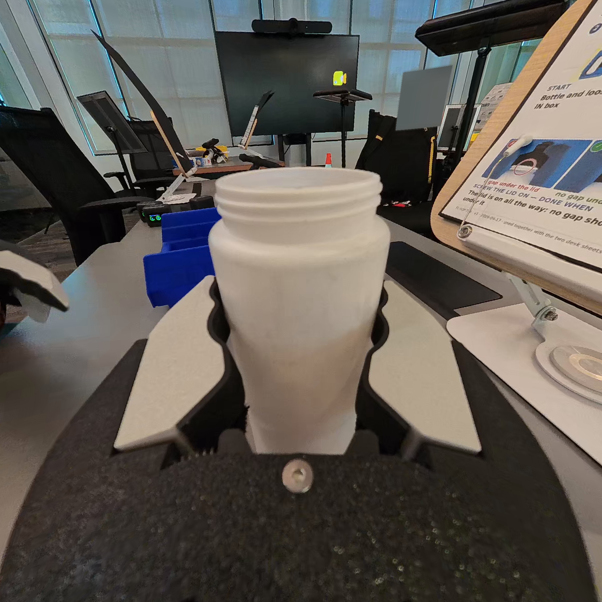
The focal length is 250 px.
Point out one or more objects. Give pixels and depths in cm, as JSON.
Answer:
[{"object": "grey table", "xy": [97, 325], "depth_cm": 35.6}, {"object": "white bottle", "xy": [298, 293], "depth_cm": 8.2}, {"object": "dark mat", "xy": [433, 280], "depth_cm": 42.4}, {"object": "white base plate", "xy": [488, 351], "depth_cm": 27.9}, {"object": "instruction sheet", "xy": [537, 156], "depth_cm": 20.9}, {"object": "blue bin", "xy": [176, 260], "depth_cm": 31.5}]

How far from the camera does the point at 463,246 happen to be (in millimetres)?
247

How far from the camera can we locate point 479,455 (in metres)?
0.06

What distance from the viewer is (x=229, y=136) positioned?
4.30 m

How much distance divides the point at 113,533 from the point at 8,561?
0.02 meters

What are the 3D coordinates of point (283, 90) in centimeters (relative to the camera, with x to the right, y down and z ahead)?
(-21.6, -261.6, 313.4)

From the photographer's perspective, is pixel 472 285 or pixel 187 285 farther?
pixel 472 285

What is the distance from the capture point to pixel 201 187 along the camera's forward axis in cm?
144.7

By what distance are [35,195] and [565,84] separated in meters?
5.21

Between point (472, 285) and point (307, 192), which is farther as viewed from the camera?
point (472, 285)

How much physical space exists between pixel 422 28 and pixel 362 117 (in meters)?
4.78

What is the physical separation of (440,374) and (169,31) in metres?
5.55

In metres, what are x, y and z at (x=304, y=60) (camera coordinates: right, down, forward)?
(0.043, -2.899, 3.043)

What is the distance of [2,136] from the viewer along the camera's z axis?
81.5cm

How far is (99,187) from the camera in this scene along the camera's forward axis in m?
1.17

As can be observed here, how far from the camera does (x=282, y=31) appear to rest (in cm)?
282.0

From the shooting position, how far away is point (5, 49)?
307.6 centimetres

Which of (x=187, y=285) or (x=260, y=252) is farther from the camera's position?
(x=187, y=285)
